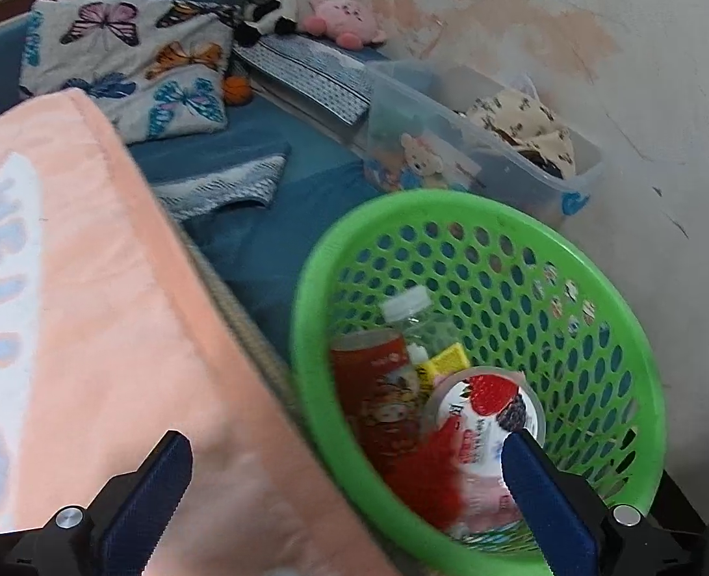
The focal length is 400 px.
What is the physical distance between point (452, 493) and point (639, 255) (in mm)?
726

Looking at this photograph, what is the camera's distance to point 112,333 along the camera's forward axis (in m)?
0.169

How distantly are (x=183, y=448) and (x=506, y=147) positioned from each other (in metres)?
0.570

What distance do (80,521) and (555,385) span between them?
0.362 metres

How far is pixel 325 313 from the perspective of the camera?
199mm

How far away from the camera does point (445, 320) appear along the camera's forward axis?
0.315 m

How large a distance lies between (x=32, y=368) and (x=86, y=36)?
38.89 inches

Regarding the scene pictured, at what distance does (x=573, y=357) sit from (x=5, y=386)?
15.88 inches

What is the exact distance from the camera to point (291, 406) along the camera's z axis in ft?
0.571

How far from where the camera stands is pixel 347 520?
0.457ft

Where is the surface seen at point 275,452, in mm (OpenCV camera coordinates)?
(-32, 67, 151)

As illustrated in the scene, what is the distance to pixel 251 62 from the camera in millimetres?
989

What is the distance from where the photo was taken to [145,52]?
31.02 inches

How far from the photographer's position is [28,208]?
8.49 inches

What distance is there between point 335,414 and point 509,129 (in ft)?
2.058

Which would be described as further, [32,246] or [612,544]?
[32,246]

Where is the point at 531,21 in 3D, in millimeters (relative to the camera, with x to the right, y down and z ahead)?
(376, -574, 650)

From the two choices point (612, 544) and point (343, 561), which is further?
point (343, 561)

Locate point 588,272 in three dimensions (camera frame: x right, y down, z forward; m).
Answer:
(0.192, -0.017, 0.288)

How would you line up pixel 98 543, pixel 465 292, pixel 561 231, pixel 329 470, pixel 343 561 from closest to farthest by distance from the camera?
1. pixel 98 543
2. pixel 343 561
3. pixel 329 470
4. pixel 465 292
5. pixel 561 231

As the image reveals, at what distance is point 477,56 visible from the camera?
0.788m

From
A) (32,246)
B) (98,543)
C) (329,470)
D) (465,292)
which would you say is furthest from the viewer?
(465,292)

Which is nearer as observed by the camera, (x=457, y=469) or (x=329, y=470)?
(x=329, y=470)
